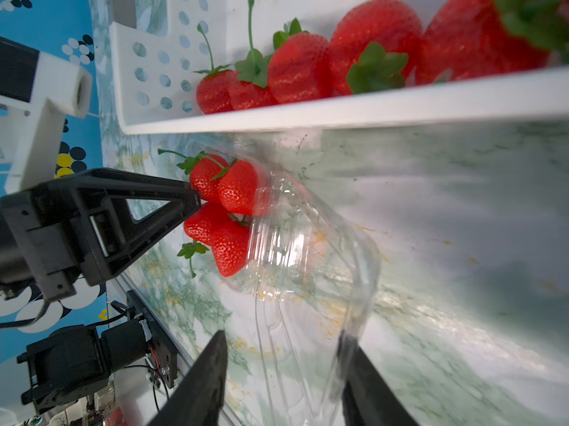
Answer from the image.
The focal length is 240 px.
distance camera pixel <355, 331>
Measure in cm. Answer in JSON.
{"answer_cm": 15.1}
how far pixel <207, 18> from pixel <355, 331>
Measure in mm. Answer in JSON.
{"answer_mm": 251}
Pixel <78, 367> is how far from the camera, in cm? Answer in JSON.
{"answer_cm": 33.0}
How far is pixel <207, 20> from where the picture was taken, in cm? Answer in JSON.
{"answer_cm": 19.6}
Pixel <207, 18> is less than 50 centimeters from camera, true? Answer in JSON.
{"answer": true}
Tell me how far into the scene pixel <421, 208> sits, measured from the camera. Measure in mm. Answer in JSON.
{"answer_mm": 122}
